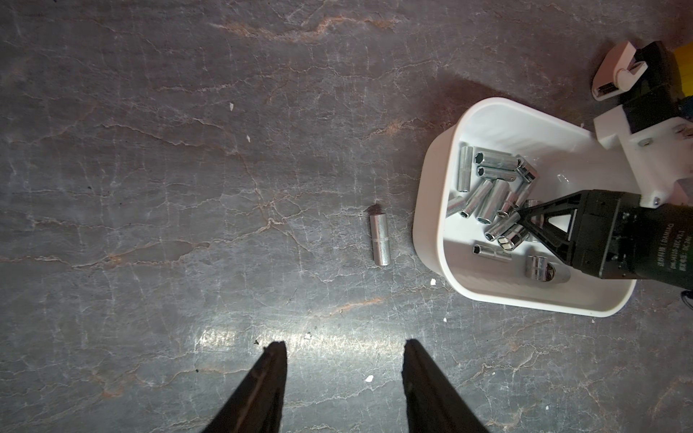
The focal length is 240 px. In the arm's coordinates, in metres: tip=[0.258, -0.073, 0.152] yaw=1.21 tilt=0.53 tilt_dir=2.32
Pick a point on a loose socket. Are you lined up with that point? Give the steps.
Loose socket: pixel (379, 239)
Where the gripper would land: (306, 271)
Offset right in the image ≈ 0.070 m
Offset up in the image ≈ 0.027 m
Image right, in the arm's axes = (cos(yaw), sin(yaw)) = (cos(1.21), sin(1.21)) = (0.353, 0.936)
Image up, in the arm's axes = (-sin(yaw), cos(yaw)) = (-0.936, 0.353)
Move = offset right × image right + offset up × image up = 0.070 × (0.353, 0.936) + 0.027 × (-0.936, 0.353) = (-0.001, 0.075) m
Target = tip + move = (0.258, -0.073) + (-0.001, 0.075) = (0.257, 0.002) m
Length of the move = √((-0.001)² + 0.075²) = 0.075 m
Lined up (within 0.02 m)? 0.075 ≥ 0.02, so no
